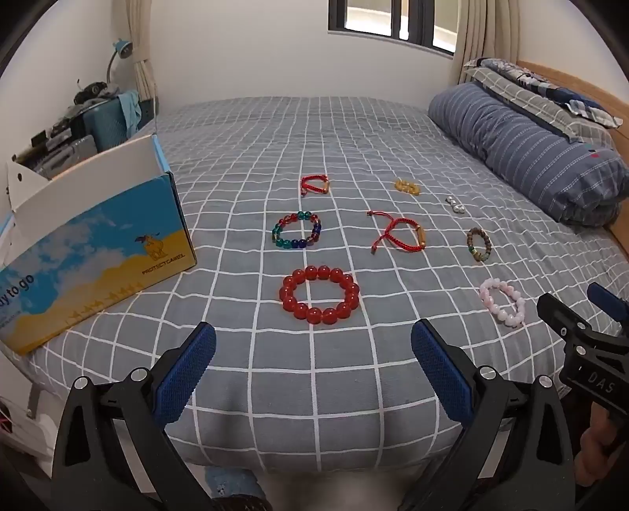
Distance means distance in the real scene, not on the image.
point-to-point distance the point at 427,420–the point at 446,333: 0.084 metres
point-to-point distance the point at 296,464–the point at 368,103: 1.279 metres
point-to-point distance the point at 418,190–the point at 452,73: 1.147 metres
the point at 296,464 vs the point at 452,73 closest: The point at 296,464
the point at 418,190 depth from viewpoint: 0.404 metres
